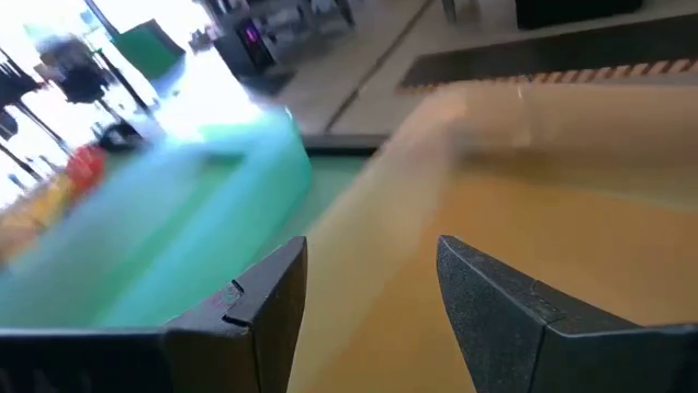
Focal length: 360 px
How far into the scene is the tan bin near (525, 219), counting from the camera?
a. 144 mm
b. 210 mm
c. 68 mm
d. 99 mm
b
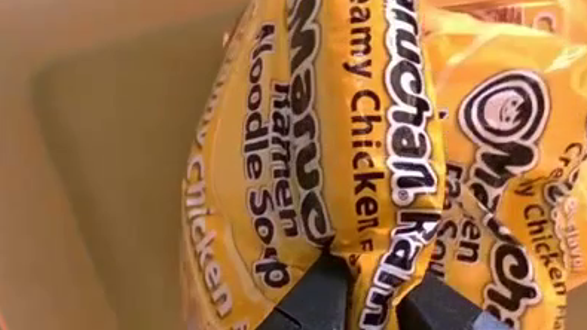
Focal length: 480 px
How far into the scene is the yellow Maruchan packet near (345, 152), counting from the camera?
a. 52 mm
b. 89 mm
b
